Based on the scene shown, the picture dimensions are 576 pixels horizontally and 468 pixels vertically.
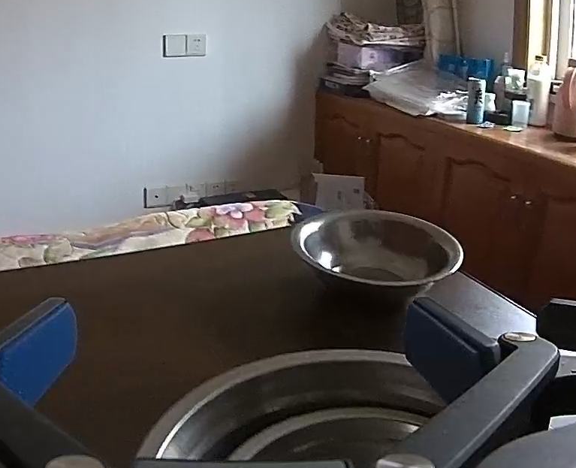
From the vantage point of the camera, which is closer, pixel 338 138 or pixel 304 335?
pixel 304 335

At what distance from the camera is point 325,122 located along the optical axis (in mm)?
2203

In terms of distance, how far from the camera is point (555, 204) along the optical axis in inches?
51.73

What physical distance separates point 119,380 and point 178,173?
1841 mm

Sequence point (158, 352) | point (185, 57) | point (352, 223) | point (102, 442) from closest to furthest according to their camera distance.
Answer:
1. point (102, 442)
2. point (158, 352)
3. point (352, 223)
4. point (185, 57)

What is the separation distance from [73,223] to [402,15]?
1.559 metres

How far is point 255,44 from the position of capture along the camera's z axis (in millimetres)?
2049

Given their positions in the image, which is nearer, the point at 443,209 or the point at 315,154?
the point at 443,209

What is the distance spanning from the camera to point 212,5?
1.921 m

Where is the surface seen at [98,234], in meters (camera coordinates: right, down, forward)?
(-0.463, 0.007, 1.324)

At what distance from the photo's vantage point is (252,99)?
6.966 feet

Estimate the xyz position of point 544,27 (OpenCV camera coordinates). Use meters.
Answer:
(0.887, -0.675, 1.675)

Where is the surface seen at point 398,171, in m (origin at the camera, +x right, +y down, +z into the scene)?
(0.372, -0.205, 1.859)

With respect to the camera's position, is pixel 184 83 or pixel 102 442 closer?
pixel 102 442

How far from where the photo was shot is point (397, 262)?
47.4cm

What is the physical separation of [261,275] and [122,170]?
167.9 cm

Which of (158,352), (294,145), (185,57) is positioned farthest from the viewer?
(294,145)

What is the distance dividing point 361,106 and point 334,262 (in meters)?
1.609

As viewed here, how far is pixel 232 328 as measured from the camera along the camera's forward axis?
376 mm

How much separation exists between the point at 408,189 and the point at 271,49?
767mm

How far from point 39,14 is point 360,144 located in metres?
1.234

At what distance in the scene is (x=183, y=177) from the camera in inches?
83.16

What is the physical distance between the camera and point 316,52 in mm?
2161
